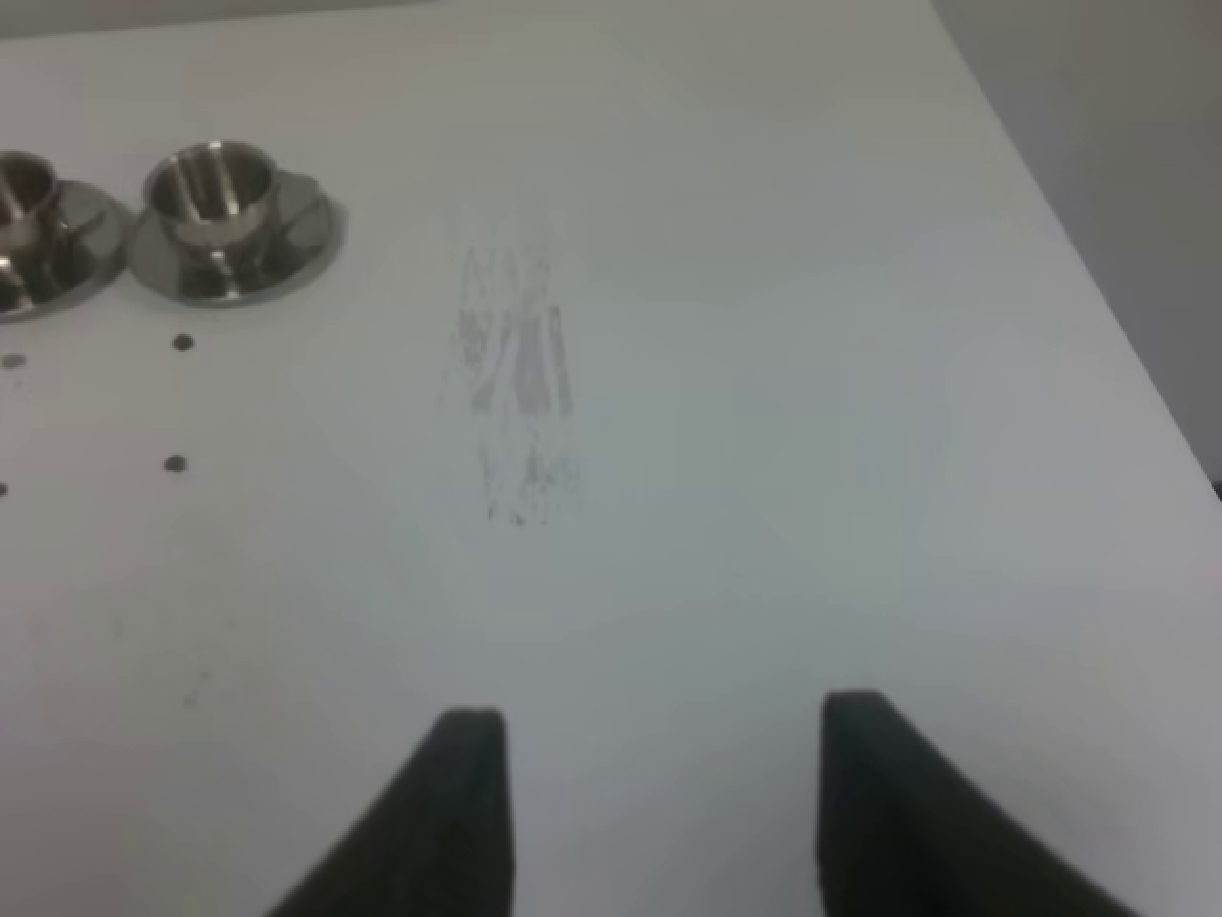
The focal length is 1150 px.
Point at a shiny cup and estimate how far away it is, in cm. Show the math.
Position in the image: (214, 190)
Endpoints: (147, 205), (273, 205)
Size in pixels = 273 − 147 = 126 px
True size ≈ 5.6 cm
Distance = focal length × true size / size in pixels = 1150 × 5.6 / 126 = 51.1 cm
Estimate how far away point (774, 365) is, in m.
0.492
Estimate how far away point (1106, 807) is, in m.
0.365
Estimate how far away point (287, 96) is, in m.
0.628
